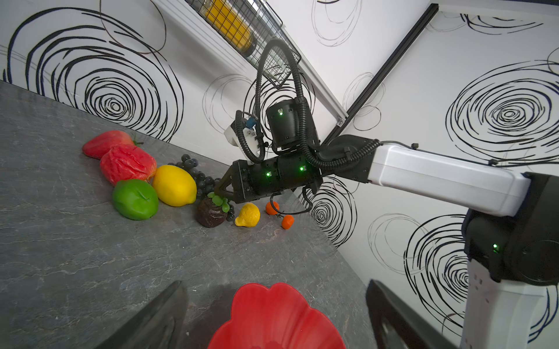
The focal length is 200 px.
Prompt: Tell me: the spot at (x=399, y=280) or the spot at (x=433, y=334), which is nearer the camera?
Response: The spot at (x=433, y=334)

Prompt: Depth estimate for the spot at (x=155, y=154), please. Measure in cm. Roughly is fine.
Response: 48 centimeters

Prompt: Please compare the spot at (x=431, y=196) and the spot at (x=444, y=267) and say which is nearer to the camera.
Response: The spot at (x=431, y=196)

